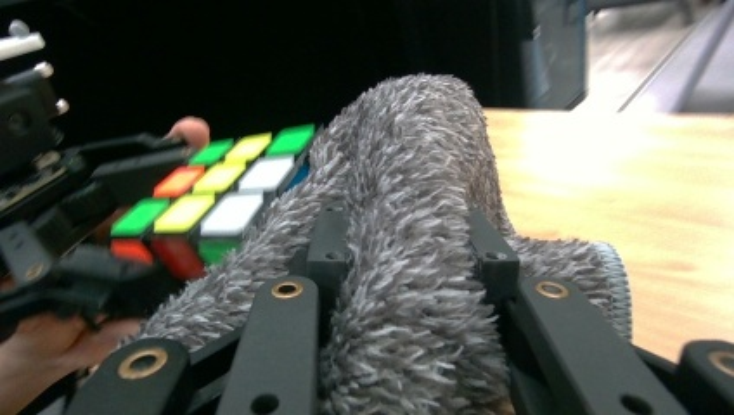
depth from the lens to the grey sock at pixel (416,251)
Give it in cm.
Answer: Somewhere near 7.6 centimeters.
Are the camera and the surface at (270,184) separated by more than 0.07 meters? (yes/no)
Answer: Yes.
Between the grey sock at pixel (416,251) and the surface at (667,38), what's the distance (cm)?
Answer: Approximately 309.0 centimeters.
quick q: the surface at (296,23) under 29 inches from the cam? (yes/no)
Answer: No.
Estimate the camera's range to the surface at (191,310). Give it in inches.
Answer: The surface at (191,310) sits about 3.5 inches away.
